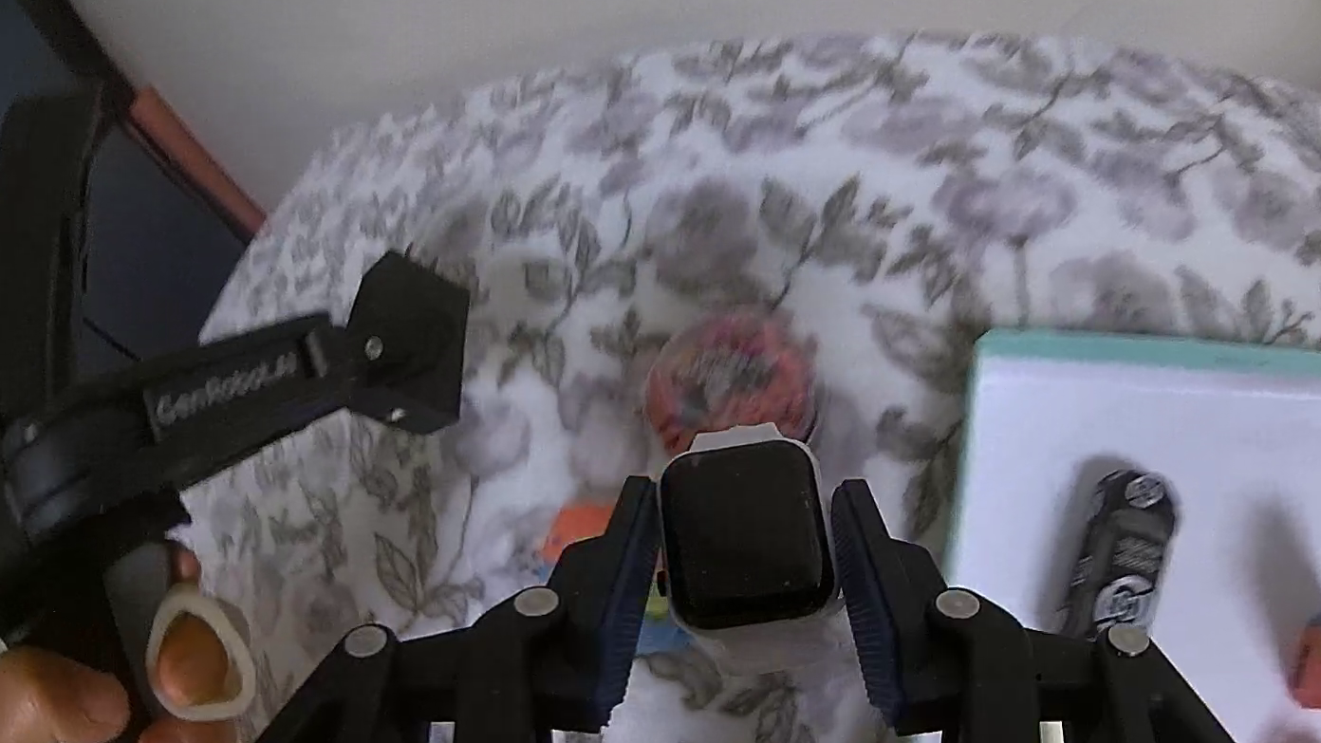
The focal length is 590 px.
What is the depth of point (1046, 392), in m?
0.208
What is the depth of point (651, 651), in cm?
20.3
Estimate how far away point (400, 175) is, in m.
0.490
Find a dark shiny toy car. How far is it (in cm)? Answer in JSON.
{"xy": [1124, 549], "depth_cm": 14.7}
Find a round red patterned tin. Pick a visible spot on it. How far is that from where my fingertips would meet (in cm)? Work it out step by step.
Where the fingertips would meet: at (743, 501), depth ≈ 12.9 cm
Round red patterned tin: at (729, 373), depth ≈ 23.2 cm
Ahead = object depth - fingertip depth = 23.2 - 12.9 = 10.3 cm
Right of the fingertips ≈ -0.5 cm
Down from the fingertips ≈ -2.3 cm
Distance = √(ahead² + right² + down²) = √(10.3² + (-0.5)² + (-2.3)²) = 10.6 cm
